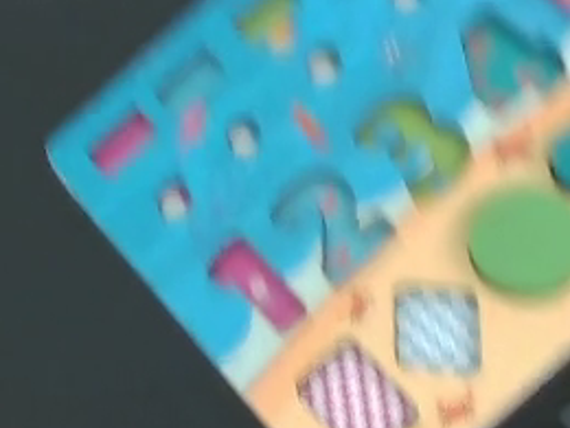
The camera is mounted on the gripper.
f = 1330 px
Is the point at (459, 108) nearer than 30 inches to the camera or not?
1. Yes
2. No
1
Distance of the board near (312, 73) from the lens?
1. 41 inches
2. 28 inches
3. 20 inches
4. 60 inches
3
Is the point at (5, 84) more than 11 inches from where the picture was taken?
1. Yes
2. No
1
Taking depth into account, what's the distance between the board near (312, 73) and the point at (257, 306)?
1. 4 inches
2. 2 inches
1
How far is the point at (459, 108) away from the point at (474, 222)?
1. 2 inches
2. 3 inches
1
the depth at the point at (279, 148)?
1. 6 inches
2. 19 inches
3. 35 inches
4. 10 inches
2
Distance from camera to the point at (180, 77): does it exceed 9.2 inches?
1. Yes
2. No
1
